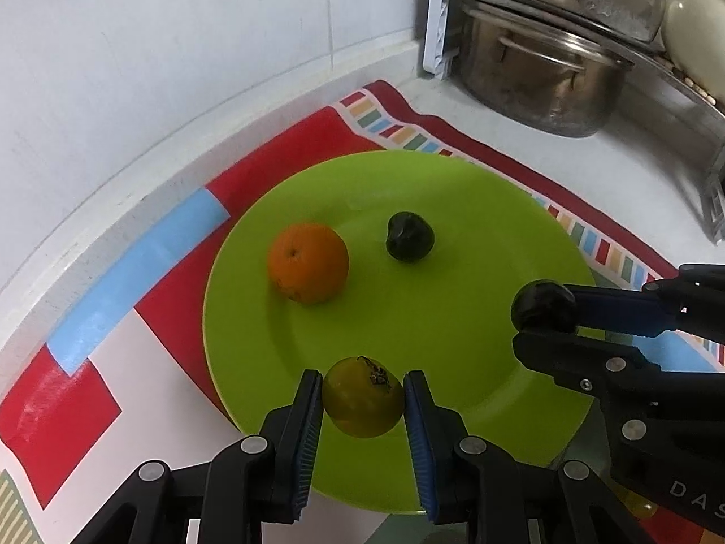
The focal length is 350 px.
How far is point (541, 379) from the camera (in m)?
0.155
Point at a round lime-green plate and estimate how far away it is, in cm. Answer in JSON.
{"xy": [437, 315], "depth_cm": 18.4}
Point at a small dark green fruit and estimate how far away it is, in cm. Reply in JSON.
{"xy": [409, 241], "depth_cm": 18.6}
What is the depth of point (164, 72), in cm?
15.7
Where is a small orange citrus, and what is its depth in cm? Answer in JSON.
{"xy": [308, 257], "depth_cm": 16.4}
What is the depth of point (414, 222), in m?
0.187
